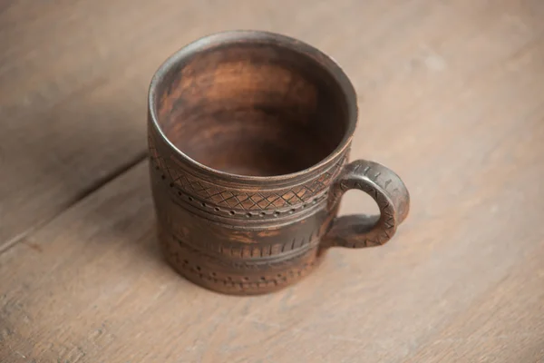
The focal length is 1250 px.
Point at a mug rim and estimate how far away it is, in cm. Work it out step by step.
Location: (257, 39)
Edge pixels: (153, 77), (356, 108)
Apparent span = sqrt((356 - 153)^2 + (108 - 77)^2) = 205 px
Physical span: about 8.5 cm
Depth = focal length * physical span / apparent span = 1250 * 8.5 / 205 = 51.8 cm
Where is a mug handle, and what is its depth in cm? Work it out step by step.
Location: (363, 222)
Edge pixels: (347, 247), (386, 168)
Apparent span = sqrt((386 - 347)^2 + (247 - 168)^2) = 88 px
Physical span: about 3.5 cm
Depth = focal length * physical span / apparent span = 1250 * 3.5 / 88 = 49.7 cm
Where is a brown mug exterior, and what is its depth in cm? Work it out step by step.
Location: (262, 207)
Edge pixels: (151, 183), (405, 216)
Apparent span = sqrt((405 - 151)^2 + (216 - 183)^2) = 256 px
Physical span: about 10.2 cm
Depth = focal length * physical span / apparent span = 1250 * 10.2 / 256 = 49.8 cm
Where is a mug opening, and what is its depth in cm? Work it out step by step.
Location: (253, 104)
Edge pixels: (150, 95), (354, 115)
Apparent span = sqrt((354 - 150)^2 + (115 - 95)^2) = 205 px
Physical span: about 9.0 cm
Depth = focal length * physical span / apparent span = 1250 * 9.0 / 205 = 54.9 cm
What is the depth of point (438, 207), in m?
0.568
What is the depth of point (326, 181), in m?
0.488
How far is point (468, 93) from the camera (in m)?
0.616
